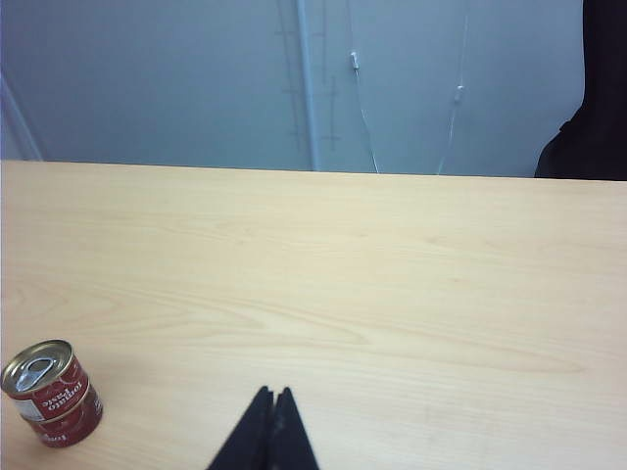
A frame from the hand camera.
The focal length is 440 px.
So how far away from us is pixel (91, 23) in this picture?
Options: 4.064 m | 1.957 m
1.957 m
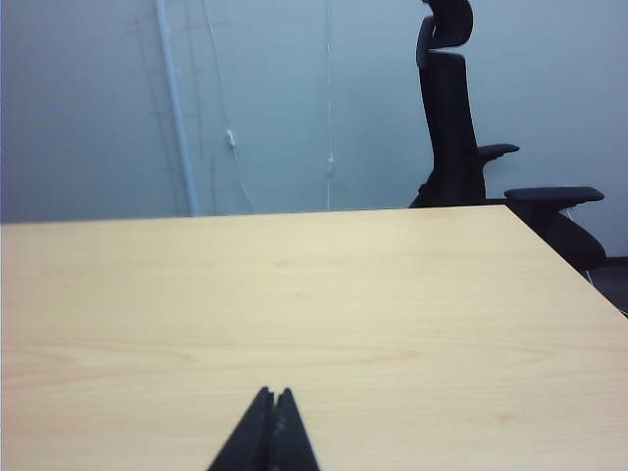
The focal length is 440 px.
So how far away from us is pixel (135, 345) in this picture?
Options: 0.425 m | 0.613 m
0.425 m
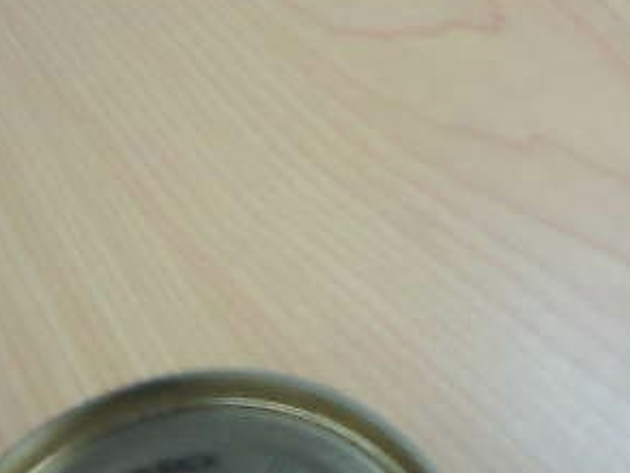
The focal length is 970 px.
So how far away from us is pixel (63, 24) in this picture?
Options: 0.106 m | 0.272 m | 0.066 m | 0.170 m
0.272 m
